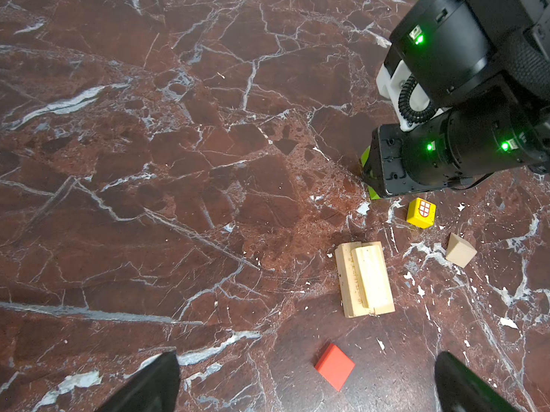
[request] Estimate the left/right move needed to align the gripper with the red cube near (335,366). Use centimetres.
[reply] Right: 2.9 cm.
[request] Along the line the hand is pointing, how far ahead of the fingertips does the red cube near (335,366) lie? Use centimetres.
[reply] 11.3 cm.
[request] Should the TCP slide left or right to align with the yellow cube near (422,210)?
[reply] Right.
